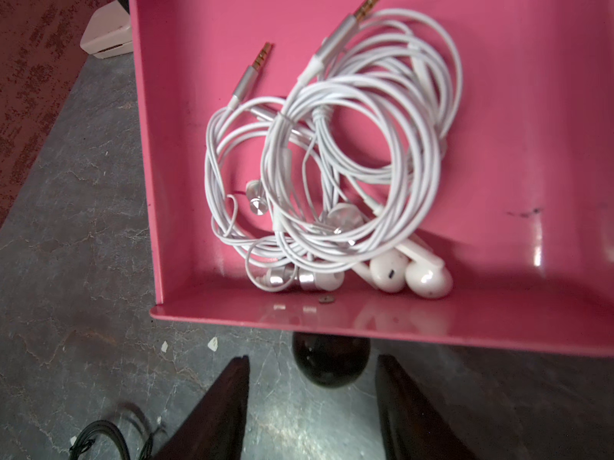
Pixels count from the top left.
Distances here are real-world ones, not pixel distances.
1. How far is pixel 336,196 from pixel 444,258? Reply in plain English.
The distance separating pixel 336,196 and pixel 444,258 is roughly 4.9 centimeters.
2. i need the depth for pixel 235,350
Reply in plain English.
The distance from the camera to pixel 235,350 is 16.9 centimeters.
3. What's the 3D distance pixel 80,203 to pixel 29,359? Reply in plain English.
From pixel 80,203 to pixel 29,359 it is 16.6 centimeters.
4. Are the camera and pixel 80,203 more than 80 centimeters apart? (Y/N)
N
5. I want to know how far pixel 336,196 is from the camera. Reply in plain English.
From the look of it, pixel 336,196 is 10.6 centimeters from the camera.
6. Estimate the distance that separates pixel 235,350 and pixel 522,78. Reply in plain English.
Measured point to point, pixel 235,350 and pixel 522,78 are 19.0 centimeters apart.
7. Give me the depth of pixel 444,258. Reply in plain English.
The camera's distance to pixel 444,258 comes out to 10.3 centimeters.
